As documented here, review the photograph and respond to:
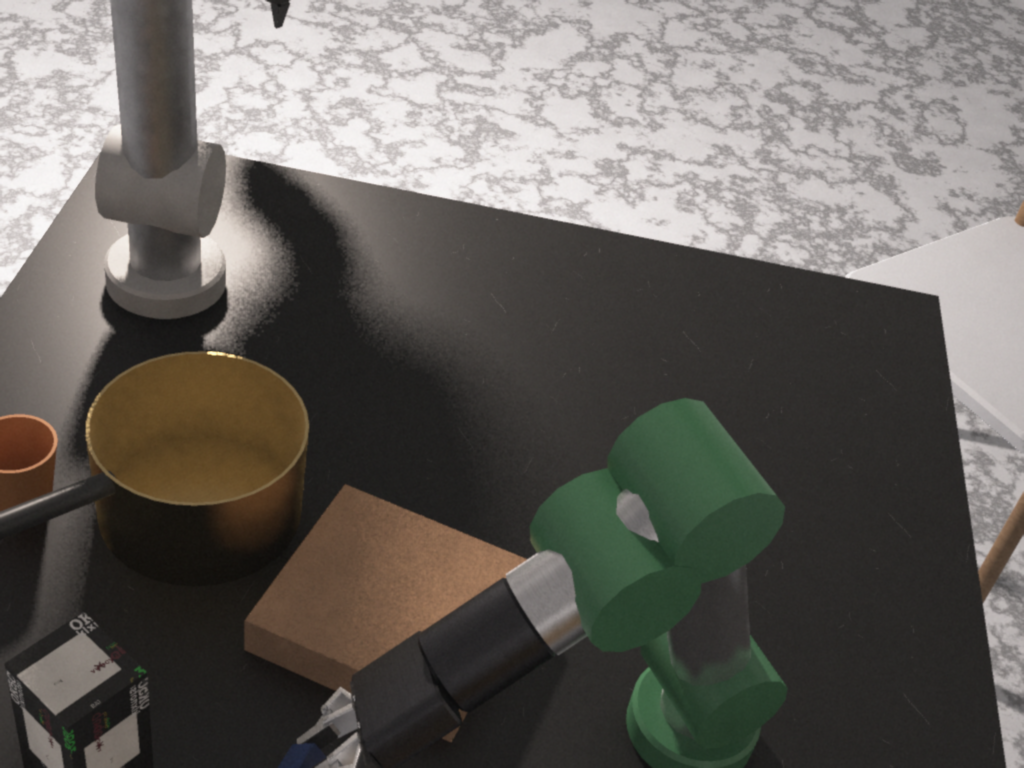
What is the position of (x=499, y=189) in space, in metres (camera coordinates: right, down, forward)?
(-0.026, -0.405, 2.871)

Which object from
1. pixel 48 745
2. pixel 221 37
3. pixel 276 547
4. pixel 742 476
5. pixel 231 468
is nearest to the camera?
pixel 742 476

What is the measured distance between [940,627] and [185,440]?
2.551ft

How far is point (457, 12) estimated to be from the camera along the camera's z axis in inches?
134.17

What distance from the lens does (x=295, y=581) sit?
1237 millimetres

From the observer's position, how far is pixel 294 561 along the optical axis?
4.112ft

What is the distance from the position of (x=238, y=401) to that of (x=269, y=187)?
18.02 inches

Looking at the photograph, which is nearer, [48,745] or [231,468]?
[48,745]

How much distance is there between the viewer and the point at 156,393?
1346mm

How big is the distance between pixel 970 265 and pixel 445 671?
1.409m

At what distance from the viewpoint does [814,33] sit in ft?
11.774

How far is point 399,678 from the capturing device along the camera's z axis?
0.972 meters

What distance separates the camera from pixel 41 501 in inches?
45.60

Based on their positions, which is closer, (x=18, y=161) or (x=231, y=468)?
(x=231, y=468)

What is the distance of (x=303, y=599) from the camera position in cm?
122.3

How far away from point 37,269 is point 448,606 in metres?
0.671

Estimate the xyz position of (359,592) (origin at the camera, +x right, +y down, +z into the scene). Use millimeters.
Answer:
(-137, 187, 1238)
